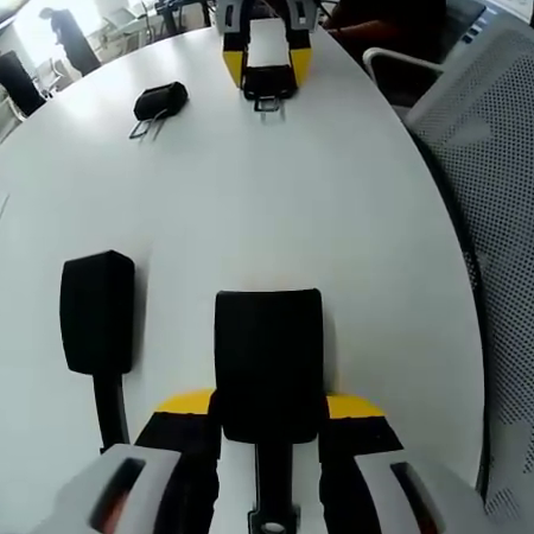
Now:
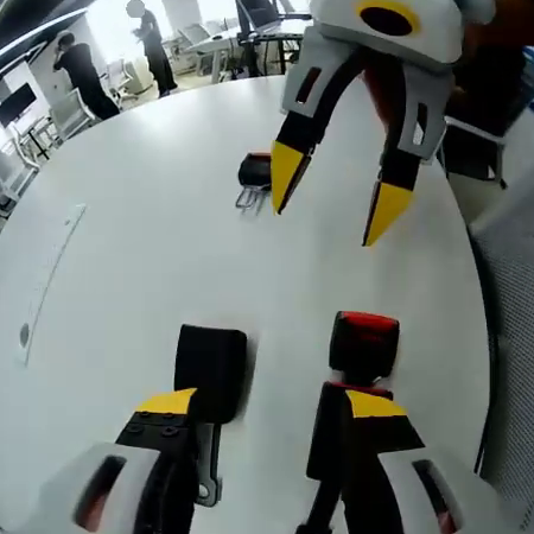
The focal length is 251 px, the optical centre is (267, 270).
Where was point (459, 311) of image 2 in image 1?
[408, 196]
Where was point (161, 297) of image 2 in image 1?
[62, 248]
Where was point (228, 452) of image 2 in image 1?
[138, 415]
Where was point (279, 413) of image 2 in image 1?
[184, 353]
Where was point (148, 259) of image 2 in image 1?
[53, 216]
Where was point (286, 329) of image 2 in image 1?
[180, 244]
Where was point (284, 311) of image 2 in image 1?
[177, 225]
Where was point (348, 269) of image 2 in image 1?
[251, 167]
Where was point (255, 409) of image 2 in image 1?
[156, 353]
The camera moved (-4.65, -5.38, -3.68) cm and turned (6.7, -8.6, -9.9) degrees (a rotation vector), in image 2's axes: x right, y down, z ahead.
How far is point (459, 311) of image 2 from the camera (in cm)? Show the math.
Match in image 1: (408, 196)
Lens distortion: too large to triangulate
Estimated depth ≈ 18.1 cm
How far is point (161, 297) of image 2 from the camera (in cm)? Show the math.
Match in image 1: (62, 248)
Lens distortion: too large to triangulate
Estimated depth ≈ 23.4 cm
